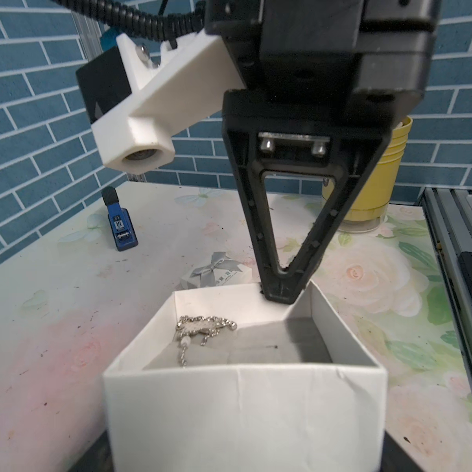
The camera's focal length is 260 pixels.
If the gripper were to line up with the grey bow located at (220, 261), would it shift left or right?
left
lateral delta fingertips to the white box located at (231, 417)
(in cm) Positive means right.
-0.3
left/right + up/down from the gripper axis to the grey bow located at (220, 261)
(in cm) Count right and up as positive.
(-3.2, -9.5)
